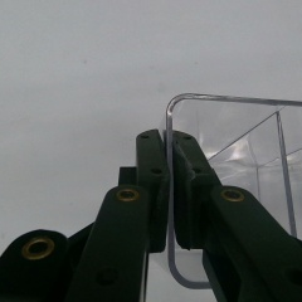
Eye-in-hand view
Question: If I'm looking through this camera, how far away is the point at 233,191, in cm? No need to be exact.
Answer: Close to 8 cm.

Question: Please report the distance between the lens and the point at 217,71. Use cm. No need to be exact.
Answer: About 23 cm.

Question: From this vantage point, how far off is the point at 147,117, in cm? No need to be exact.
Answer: Estimated at 21 cm.

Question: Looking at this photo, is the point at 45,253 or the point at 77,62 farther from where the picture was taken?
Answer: It's the point at 77,62.

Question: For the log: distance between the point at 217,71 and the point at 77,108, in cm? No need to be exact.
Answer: approx 12 cm

